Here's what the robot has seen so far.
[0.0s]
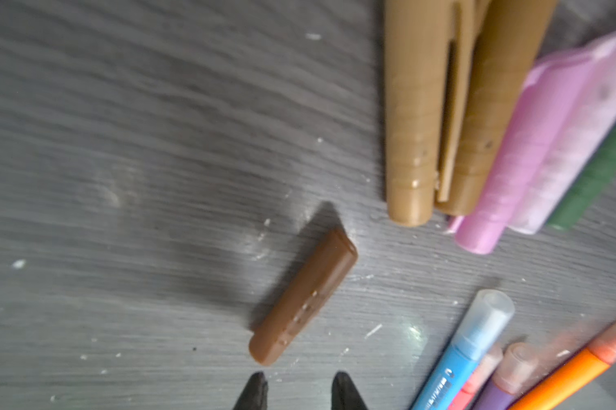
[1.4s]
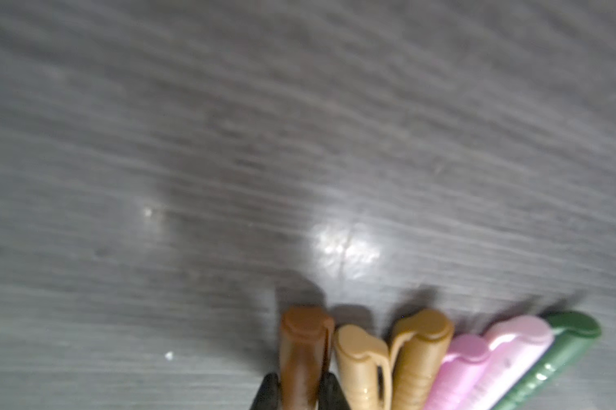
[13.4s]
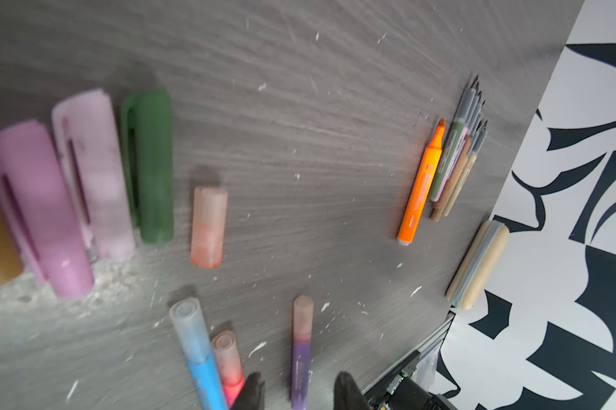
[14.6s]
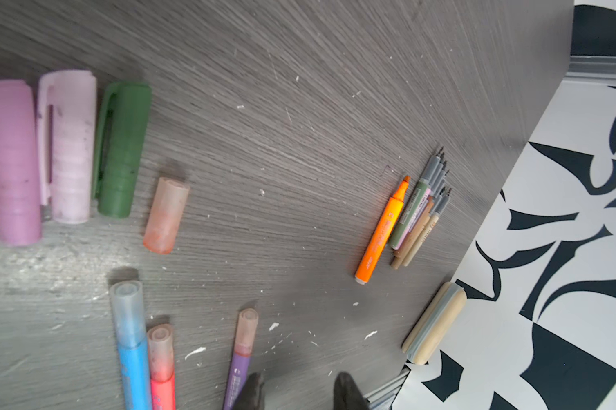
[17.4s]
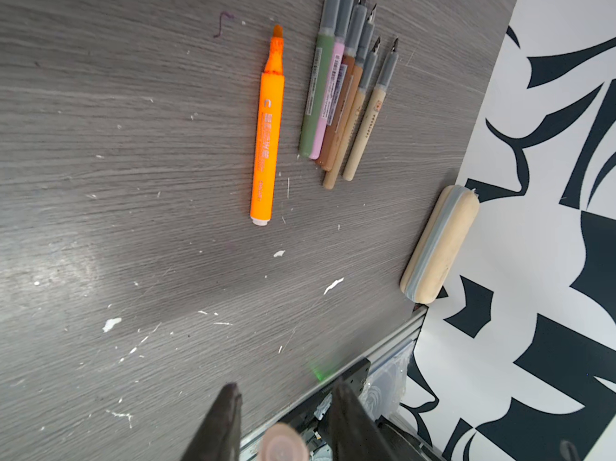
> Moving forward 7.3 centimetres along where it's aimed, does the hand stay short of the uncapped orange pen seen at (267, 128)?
Yes.
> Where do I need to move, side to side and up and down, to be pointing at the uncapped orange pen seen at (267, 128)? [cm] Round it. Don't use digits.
Left one centimetre, then up five centimetres.
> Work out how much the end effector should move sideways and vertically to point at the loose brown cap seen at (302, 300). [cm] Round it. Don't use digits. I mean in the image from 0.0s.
Right zero centimetres, then up three centimetres.
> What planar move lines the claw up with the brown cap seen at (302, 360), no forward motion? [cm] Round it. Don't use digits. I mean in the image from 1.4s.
Right zero centimetres, then up two centimetres.
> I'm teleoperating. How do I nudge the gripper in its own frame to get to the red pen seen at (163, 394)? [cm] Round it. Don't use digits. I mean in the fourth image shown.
Left nine centimetres, then down nine centimetres, then forward six centimetres.
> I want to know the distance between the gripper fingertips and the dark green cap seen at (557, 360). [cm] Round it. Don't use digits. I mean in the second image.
Ten centimetres.
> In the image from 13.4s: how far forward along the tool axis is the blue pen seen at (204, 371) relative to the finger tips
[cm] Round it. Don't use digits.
Five centimetres.
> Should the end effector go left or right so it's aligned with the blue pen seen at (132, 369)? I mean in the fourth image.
Left.
